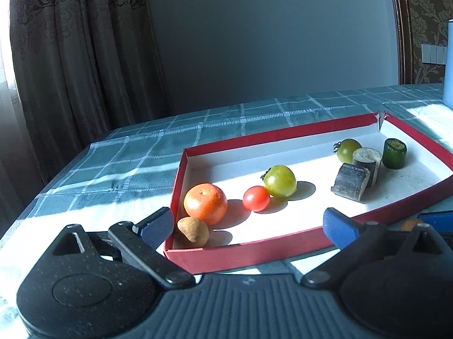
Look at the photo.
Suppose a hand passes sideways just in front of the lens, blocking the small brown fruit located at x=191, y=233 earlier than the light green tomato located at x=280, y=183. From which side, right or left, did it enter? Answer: left
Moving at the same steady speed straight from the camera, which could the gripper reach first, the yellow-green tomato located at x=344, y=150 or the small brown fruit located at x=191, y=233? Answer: the small brown fruit
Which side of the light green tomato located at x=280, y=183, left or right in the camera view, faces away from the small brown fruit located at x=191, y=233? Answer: right
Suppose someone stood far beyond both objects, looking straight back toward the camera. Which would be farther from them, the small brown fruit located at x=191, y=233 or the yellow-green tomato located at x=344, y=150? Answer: the small brown fruit
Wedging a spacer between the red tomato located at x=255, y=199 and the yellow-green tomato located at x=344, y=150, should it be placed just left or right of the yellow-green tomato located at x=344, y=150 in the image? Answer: left
